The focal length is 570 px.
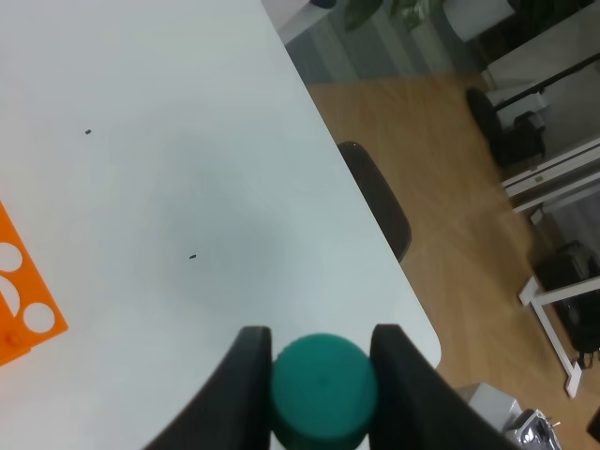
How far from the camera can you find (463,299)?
2604 mm

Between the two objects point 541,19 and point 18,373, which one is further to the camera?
point 541,19

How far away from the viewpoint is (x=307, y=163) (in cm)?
59.7

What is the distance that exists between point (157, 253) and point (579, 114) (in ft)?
13.266

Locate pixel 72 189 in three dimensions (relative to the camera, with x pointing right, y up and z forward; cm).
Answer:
(-15.9, 2.6, 39.3)

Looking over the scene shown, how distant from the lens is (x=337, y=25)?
2750 millimetres

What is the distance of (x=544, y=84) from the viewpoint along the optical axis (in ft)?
13.078

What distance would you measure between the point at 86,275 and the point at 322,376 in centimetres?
30.8

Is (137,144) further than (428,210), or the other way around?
(428,210)

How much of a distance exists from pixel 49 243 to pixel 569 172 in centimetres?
387.0

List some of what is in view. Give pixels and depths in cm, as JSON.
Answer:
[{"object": "teal cap", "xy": [323, 386], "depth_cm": 10.2}]

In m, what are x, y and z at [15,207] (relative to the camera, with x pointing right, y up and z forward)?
(-0.181, 0.013, 0.359)

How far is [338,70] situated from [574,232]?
222.2 centimetres

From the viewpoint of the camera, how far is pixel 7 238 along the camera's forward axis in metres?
0.311

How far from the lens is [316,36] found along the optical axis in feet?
8.411

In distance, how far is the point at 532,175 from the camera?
3.806m

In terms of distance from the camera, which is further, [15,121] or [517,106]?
[517,106]

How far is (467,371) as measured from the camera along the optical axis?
7.845ft
